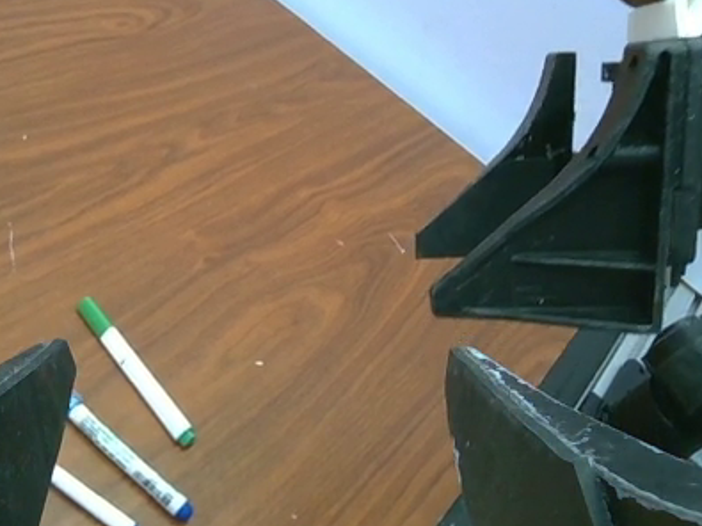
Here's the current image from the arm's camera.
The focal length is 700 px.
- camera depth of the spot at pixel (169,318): 19.2 in
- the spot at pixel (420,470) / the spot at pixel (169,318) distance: 8.1 in
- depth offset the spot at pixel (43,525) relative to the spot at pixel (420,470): -5.2 in
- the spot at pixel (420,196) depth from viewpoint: 28.5 in
